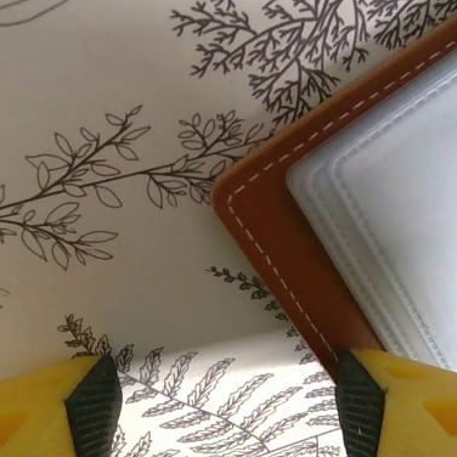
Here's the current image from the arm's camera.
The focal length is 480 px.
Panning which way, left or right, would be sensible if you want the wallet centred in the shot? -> right
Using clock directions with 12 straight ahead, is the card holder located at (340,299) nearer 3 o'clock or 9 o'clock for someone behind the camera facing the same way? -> 3 o'clock
